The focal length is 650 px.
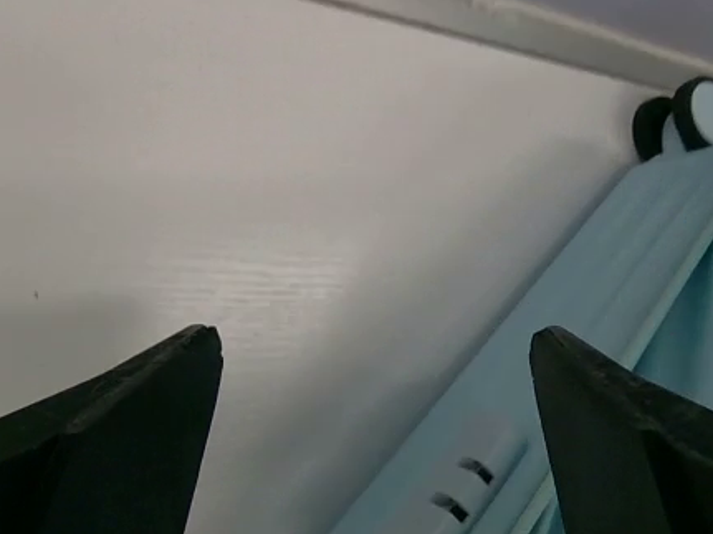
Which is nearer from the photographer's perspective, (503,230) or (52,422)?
(52,422)

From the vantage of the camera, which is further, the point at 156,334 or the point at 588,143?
the point at 588,143

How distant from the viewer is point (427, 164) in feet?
1.155

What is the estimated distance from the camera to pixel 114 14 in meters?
0.273

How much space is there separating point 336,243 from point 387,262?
0.101 ft

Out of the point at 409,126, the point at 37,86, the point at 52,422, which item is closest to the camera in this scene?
the point at 52,422

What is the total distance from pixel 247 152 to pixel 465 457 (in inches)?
6.41

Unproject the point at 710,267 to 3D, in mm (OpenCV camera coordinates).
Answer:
(162, 0, 285)

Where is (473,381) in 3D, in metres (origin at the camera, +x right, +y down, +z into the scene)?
(0.058, 0.055, 0.317)

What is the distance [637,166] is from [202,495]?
320 mm

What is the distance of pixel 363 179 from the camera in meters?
0.330

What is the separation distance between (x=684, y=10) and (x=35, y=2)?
388 mm

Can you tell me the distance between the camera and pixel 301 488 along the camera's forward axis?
0.302m

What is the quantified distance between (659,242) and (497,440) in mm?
135

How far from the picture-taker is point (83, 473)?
0.293ft

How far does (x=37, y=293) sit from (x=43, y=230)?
0.078 feet

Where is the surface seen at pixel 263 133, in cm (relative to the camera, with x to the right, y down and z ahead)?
(-4.2, -6.3, 30.4)

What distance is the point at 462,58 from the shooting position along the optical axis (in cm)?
37.1

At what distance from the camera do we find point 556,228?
0.400m

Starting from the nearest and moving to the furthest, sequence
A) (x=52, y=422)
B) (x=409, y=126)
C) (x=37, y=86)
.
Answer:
(x=52, y=422) < (x=37, y=86) < (x=409, y=126)

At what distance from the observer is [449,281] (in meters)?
0.353

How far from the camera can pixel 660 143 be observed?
44.0 cm
